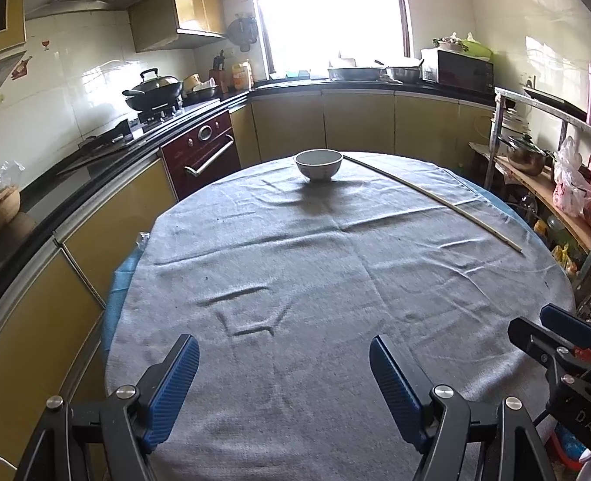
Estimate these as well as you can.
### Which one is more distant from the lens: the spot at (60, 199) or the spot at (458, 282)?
spot at (60, 199)

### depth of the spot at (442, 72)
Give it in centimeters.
126.4

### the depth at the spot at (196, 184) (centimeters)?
90.0

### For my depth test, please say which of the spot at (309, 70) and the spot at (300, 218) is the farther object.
spot at (309, 70)

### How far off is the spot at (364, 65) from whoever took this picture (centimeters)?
155.9

